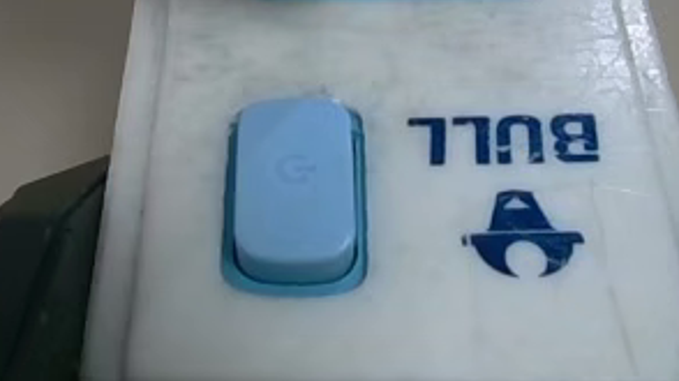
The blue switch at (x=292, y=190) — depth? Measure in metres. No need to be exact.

About 0.08m.

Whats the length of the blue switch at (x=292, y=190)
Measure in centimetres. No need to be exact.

2cm.

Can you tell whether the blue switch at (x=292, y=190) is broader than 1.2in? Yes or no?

no

